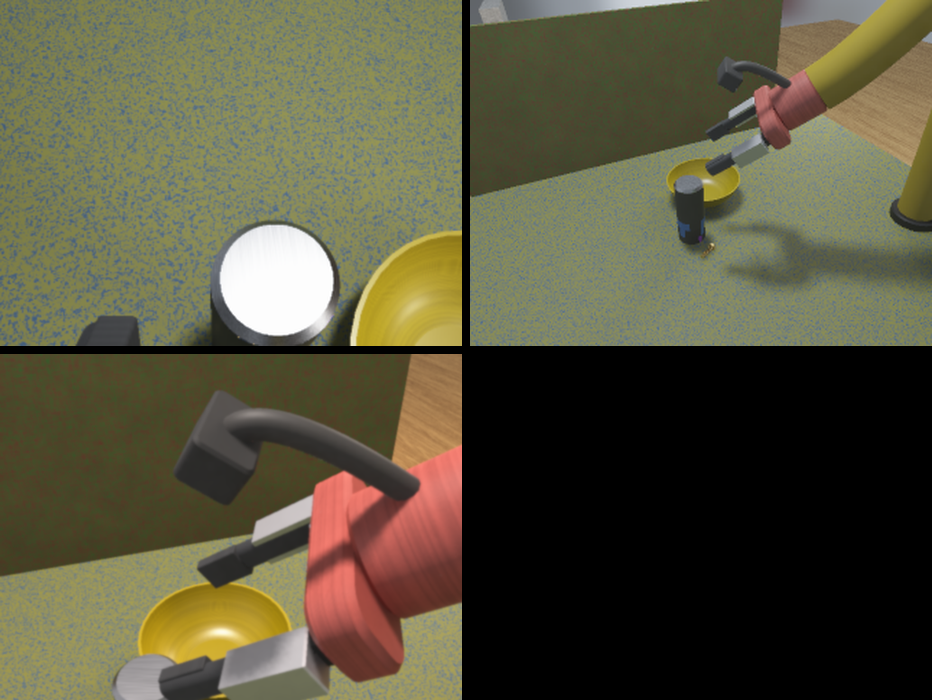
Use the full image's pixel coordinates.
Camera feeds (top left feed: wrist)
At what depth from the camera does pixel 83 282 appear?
0.331 meters

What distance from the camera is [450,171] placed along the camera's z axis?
379mm

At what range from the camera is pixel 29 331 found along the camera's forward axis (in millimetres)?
315

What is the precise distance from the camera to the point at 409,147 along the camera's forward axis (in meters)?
0.390

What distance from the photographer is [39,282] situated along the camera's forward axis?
0.331 m
